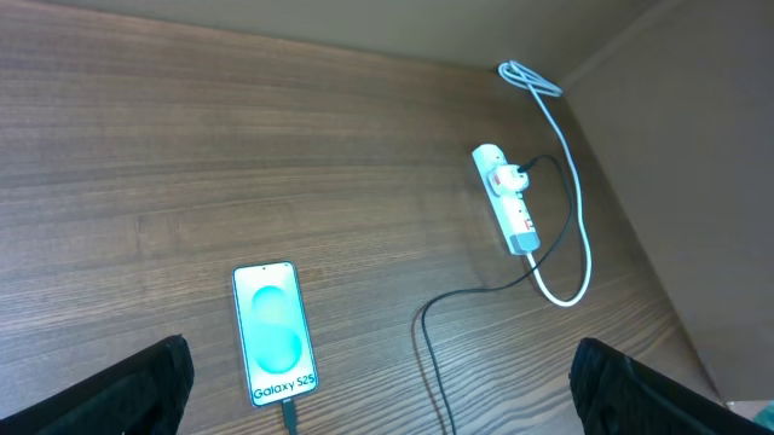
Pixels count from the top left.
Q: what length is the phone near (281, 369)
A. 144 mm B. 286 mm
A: A
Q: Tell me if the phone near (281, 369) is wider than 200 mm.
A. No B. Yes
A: A
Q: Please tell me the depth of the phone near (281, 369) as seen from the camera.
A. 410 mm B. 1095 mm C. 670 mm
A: A
